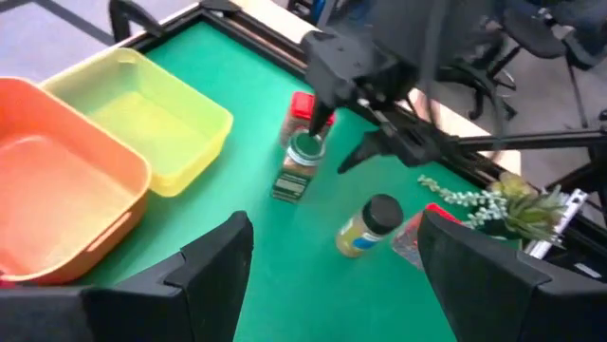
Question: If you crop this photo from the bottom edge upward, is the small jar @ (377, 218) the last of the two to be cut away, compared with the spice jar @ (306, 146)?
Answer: no

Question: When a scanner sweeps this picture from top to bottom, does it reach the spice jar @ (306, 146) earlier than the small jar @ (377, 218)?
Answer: yes

